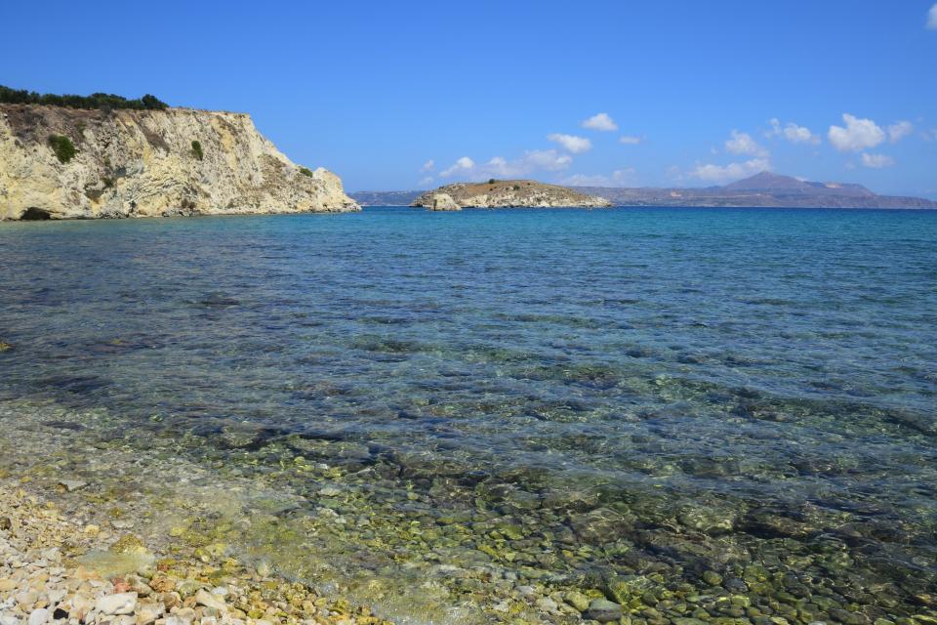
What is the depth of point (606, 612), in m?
5.715
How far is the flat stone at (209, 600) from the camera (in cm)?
534.8
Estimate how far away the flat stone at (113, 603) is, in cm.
509.0
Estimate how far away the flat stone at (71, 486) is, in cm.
790.2
